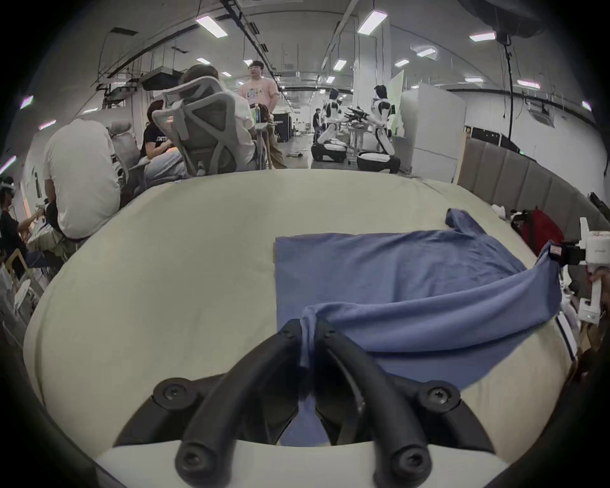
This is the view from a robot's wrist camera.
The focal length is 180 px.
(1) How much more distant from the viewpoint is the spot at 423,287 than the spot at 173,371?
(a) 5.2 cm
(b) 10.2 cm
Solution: (b) 10.2 cm
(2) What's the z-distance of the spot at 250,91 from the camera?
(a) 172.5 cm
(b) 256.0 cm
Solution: (a) 172.5 cm
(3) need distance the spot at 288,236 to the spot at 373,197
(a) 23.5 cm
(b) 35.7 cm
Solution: (b) 35.7 cm
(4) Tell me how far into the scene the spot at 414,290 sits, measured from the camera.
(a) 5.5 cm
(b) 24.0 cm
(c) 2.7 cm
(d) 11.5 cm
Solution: (b) 24.0 cm
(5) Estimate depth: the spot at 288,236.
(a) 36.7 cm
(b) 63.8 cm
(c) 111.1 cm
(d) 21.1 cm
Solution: (a) 36.7 cm
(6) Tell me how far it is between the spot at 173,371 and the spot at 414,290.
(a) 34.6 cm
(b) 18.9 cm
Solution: (a) 34.6 cm
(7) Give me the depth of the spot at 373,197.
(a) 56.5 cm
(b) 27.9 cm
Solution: (a) 56.5 cm
